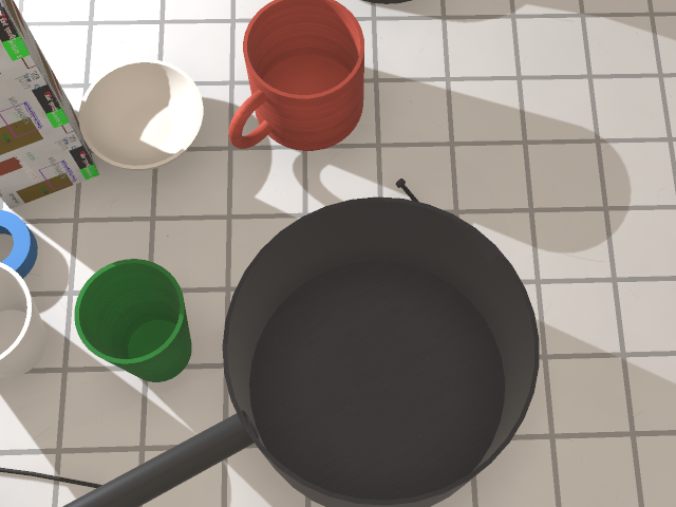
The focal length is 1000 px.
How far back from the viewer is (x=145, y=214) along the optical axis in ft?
2.574

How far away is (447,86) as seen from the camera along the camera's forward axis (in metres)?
0.820

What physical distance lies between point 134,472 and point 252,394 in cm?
15.2

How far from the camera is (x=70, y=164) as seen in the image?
763 millimetres

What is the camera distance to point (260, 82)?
0.725m

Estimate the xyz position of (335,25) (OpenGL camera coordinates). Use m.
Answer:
(-0.002, 0.177, -0.775)

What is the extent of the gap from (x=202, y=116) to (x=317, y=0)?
12.6 centimetres

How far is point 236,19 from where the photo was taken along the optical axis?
2.769 feet

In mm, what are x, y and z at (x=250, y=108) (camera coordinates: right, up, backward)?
(-64, 106, -731)

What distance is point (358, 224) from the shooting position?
695 mm

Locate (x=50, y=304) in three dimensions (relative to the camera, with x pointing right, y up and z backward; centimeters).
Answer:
(-21.7, -3.9, -76.1)

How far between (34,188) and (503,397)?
0.389 meters

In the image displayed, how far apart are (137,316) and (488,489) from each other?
283 millimetres

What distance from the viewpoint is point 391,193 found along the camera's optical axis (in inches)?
31.01

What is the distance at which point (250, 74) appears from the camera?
732 millimetres

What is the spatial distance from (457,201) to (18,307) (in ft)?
1.127

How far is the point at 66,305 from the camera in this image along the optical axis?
0.760 metres
